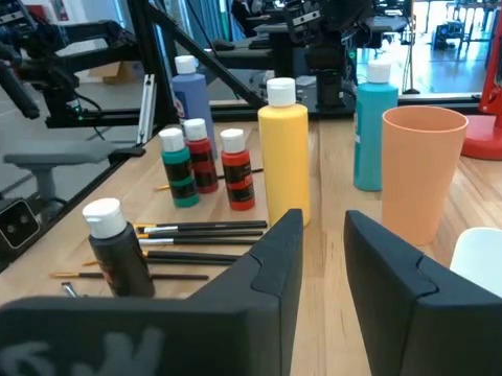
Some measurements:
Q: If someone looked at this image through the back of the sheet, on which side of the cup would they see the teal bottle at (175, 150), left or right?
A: Right
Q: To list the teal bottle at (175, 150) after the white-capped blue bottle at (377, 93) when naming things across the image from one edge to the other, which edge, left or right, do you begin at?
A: Right
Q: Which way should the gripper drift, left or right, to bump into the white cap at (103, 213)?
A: Left
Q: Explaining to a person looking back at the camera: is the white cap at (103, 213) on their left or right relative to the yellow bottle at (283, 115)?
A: Right
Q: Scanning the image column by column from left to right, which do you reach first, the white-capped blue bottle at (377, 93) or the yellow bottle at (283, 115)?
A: The yellow bottle
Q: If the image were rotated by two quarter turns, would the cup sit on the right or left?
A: Left
